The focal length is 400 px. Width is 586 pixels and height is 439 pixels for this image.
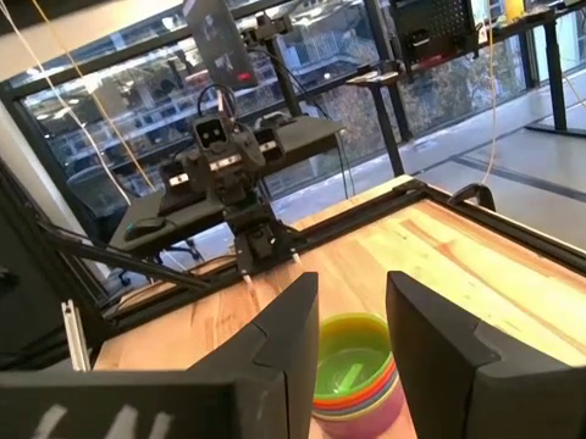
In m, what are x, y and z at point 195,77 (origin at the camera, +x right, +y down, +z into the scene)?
(-0.825, -1.220, 3.439)

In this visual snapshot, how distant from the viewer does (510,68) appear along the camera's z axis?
380.2 cm

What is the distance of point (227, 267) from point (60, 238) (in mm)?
311

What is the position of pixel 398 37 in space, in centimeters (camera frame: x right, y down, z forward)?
(60.9, -105.0, 222.7)

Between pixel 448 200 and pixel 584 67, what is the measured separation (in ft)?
15.067

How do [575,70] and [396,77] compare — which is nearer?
[396,77]

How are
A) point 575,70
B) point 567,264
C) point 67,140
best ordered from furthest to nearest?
point 575,70 → point 67,140 → point 567,264

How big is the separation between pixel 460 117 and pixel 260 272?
145.40 inches

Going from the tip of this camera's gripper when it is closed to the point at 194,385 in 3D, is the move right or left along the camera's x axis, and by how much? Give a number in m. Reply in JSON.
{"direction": "left", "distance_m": 0.026}

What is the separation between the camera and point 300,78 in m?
3.619

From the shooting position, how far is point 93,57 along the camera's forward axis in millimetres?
3317

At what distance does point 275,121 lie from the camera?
1.553m

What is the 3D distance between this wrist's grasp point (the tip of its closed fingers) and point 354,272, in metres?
0.585

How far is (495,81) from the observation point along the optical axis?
3783 millimetres

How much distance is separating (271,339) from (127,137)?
379.9 centimetres

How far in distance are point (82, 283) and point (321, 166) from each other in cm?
306.6

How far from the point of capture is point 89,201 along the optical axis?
3.561m

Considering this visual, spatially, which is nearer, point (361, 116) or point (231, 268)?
point (231, 268)

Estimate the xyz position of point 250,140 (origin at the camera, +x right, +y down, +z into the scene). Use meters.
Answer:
(-0.064, -0.123, 0.621)

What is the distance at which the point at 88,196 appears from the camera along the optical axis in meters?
3.551

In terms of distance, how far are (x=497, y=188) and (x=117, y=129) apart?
3063 mm

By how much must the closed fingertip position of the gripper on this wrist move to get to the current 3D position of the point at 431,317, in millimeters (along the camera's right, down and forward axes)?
(9, 0, -34)

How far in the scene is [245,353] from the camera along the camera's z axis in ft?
0.207

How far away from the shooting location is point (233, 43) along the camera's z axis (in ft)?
3.671

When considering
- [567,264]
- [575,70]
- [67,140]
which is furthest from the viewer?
[575,70]

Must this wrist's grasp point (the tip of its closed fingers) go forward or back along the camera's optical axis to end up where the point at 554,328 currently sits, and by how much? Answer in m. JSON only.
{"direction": "forward", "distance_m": 0.312}

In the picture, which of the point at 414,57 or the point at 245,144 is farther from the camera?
the point at 414,57
